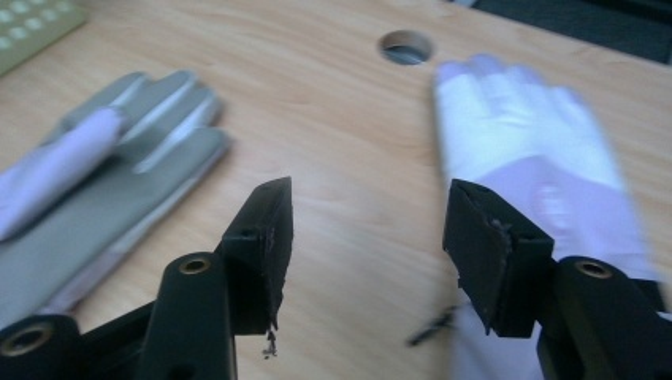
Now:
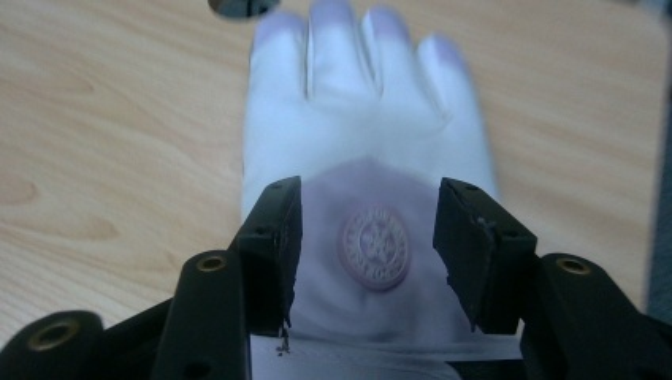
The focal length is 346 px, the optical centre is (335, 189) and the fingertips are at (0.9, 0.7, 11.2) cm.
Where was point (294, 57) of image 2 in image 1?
[478, 92]
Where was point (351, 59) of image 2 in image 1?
[514, 94]
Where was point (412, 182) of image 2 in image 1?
[572, 176]
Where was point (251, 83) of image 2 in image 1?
[442, 105]
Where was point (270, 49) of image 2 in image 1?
[455, 84]
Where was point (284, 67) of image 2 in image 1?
[472, 97]
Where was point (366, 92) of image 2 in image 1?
[531, 116]
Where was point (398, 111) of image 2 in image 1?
[551, 128]
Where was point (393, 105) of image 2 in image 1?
[547, 124]
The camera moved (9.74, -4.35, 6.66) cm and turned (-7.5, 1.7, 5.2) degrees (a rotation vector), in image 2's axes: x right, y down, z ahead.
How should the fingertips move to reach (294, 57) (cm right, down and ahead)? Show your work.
Match in image 1: (478, 92)
Lens distortion: small
With the camera's turn undone = (478, 92) rotated by (7.5, -1.7, -5.2) degrees = (461, 30)
Shift in x = 461 - 294 = 167 px
Pixels from centre = 461 - 335 = 126 px
Depth = (focal length · move right - pixels from centre · move ahead) / shift = (346 · 9.74 - 126 · 6.66) / 167 = (3370.04 - 839.16) / 167 = 2530.88 / 167 = 15.2 cm
Right of the camera = (x - centre x) · depth / focal length = (294 - 335) · 15.2 / 346 = -1.8 cm
Down from the camera = (y - centre y) · depth / focal length = (57 - 189) · 15.2 / 346 = -5.8 cm
Offset = (right, down, depth) - fingertips = (-1.8, -5.8, 15.2) - (0.9, 0.7, 11.2) = (-2.7, -6.5, 4.0) cm
If I closed now, would that point be between the fingertips? no
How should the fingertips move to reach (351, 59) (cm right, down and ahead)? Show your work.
Match in image 1: (514, 94)
Lens distortion: small
With the camera's turn undone = (514, 94) rotated by (7.5, -1.7, -5.2) degrees = (498, 29)
Shift in x = 498 - 351 = 147 px
Pixels from centre = 498 - 335 = 163 px
Depth = (focal length · move right - pixels from centre · move ahead) / shift = (346 · 9.74 - 163 · 6.66) / 147 = (3370.04 - 1085.58) / 147 = 2284.46 / 147 = 15.5 cm
Right of the camera = (x - centre x) · depth / focal length = (351 - 335) · 15.5 / 346 = 0.7 cm
Down from the camera = (y - centre y) · depth / focal length = (59 - 189) · 15.5 / 346 = -5.8 cm
Offset = (right, down, depth) - fingertips = (0.7, -5.8, 15.5) - (0.9, 0.7, 11.2) = (-0.2, -6.5, 4.3) cm
If I closed now, would that point be between the fingertips? no
